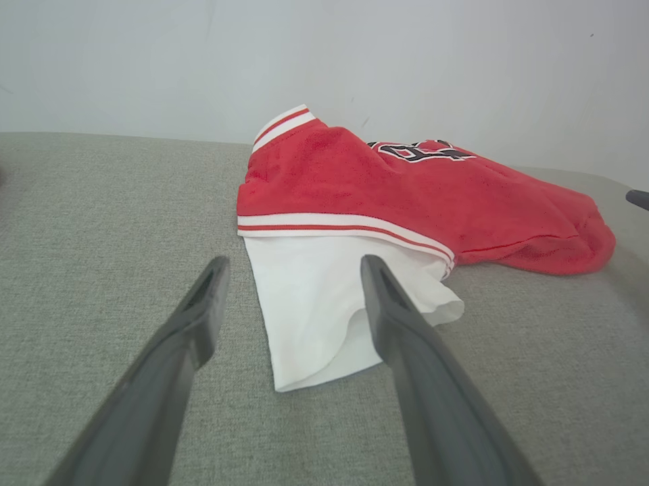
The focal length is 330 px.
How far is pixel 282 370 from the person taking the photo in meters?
0.169

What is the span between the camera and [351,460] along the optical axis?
0.491 ft

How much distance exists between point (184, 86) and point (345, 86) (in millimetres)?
261

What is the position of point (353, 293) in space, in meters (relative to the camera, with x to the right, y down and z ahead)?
(0.018, 0.031, 0.199)

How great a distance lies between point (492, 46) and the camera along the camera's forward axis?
57.2cm

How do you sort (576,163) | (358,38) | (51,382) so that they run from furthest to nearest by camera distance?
(576,163), (358,38), (51,382)

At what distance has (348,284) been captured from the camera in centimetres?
20.6

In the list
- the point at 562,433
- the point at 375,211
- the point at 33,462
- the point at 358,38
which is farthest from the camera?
the point at 358,38

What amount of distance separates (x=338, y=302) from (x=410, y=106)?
51.2 cm

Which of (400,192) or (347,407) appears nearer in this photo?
(347,407)

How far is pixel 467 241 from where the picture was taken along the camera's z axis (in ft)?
0.871

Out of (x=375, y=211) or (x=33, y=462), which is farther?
(x=375, y=211)

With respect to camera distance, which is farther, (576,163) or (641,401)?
(576,163)

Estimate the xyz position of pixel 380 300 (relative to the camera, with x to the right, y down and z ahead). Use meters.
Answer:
(0.015, 0.015, 0.087)

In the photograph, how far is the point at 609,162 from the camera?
2.499 ft

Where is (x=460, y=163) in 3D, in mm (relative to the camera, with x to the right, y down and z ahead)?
(109, -64, 277)

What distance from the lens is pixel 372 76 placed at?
1.833ft

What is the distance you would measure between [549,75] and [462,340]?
631mm

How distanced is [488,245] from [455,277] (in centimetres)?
3.8

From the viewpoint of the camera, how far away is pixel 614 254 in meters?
0.349

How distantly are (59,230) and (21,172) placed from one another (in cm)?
11.7

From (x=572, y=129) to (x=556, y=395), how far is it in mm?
690

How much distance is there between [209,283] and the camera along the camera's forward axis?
0.298 ft
